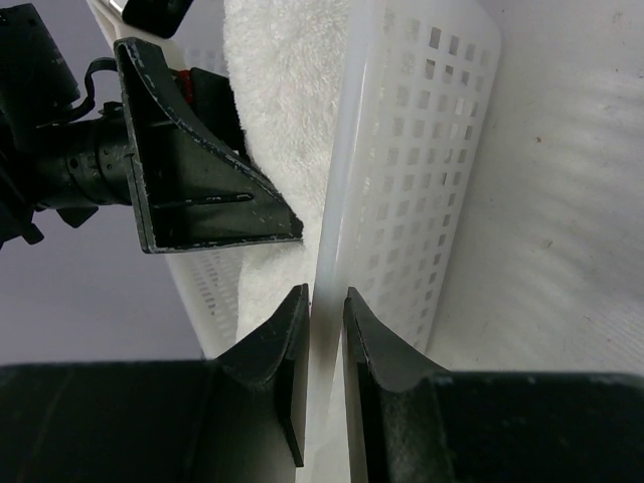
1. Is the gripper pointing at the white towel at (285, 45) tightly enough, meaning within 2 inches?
No
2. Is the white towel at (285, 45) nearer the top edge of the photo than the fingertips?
Yes
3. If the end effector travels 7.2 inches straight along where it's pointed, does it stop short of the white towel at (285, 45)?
No
